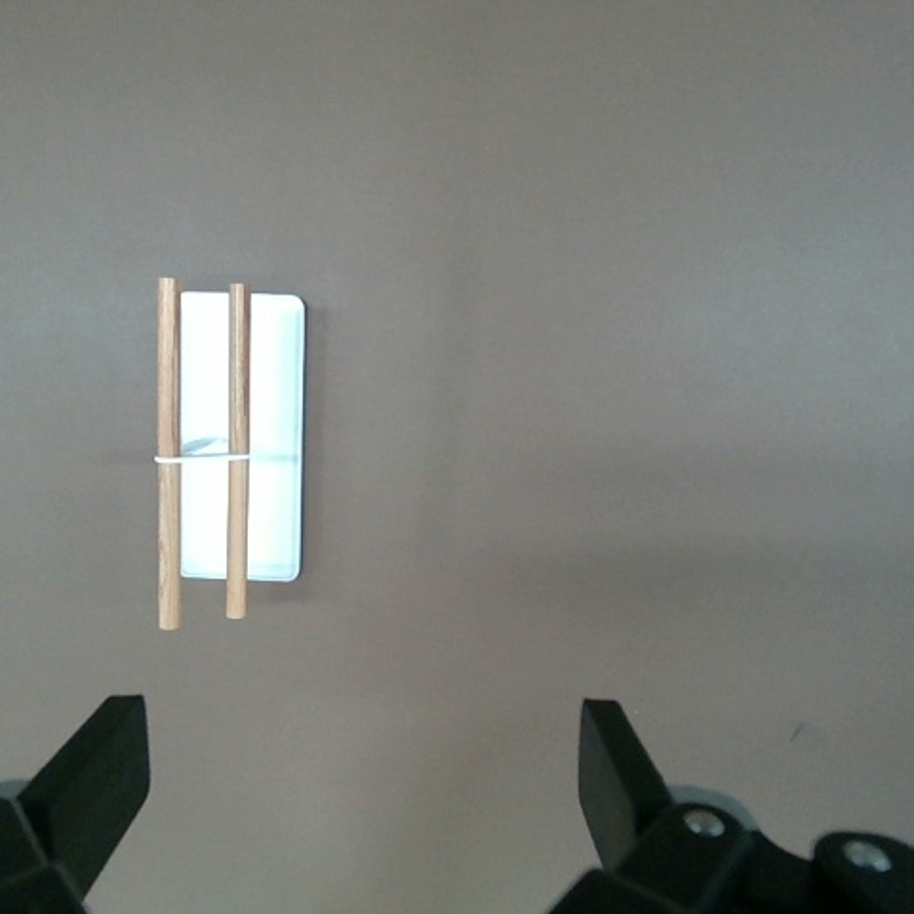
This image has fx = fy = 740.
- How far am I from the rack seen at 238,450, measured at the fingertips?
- 38.8 centimetres
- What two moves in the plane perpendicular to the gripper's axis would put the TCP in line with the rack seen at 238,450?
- left 11.2 centimetres; up 4.1 centimetres
